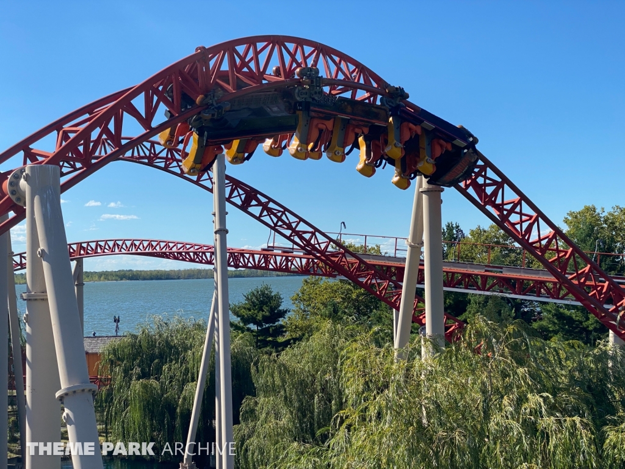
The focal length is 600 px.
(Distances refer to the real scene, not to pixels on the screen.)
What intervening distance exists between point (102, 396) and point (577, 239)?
78.9 feet

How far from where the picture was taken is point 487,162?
10516 mm

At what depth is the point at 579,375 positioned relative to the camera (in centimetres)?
817

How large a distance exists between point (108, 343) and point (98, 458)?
51.1 feet

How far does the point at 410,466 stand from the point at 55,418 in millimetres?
3564

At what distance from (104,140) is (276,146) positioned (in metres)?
2.55

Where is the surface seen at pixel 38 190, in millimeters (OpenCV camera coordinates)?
(-2309, -373, 5070)

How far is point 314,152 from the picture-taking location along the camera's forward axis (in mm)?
8930

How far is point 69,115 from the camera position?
21.8 feet

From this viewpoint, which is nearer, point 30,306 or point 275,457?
point 30,306

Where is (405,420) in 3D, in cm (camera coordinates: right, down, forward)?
(102, 204, 661)

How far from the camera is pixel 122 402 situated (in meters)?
17.8

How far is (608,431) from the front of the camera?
6793 millimetres

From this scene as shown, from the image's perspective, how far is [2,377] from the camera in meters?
6.46

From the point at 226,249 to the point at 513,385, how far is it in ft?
19.2

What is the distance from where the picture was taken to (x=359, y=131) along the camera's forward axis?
922 cm

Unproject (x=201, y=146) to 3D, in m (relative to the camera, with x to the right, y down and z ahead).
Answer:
(-1.46, -1.15, 7.91)

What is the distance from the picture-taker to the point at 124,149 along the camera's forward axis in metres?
6.25

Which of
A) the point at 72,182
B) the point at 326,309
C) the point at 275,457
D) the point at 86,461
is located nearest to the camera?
the point at 86,461

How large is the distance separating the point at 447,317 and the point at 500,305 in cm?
961

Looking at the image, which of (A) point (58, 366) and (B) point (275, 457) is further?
(B) point (275, 457)

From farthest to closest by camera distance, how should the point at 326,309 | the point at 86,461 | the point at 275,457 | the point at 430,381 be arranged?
the point at 326,309 → the point at 275,457 → the point at 430,381 → the point at 86,461
